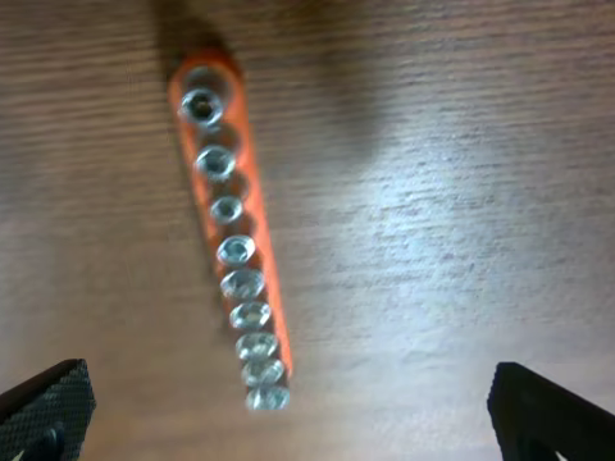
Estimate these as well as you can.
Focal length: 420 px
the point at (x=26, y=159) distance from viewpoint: 11 cm
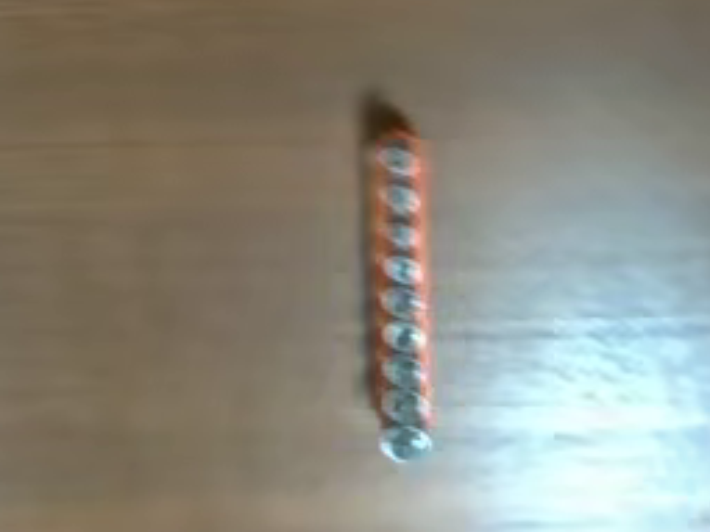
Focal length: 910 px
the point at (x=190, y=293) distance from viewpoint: 33 cm
